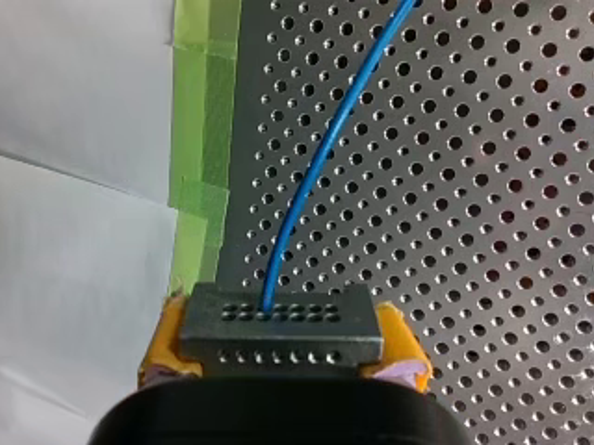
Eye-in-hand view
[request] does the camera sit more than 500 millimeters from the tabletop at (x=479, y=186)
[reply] no
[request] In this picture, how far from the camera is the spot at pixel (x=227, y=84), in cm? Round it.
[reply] The depth is 40 centimeters.
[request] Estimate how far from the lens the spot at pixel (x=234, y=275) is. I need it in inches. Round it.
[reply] About 17 inches.
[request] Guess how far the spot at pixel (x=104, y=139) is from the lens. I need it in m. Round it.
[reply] It's about 0.45 meters away.
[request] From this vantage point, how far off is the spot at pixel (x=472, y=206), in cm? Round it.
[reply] 37 centimeters, roughly.
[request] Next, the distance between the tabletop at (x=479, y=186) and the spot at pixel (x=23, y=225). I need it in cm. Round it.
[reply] About 39 centimeters apart.
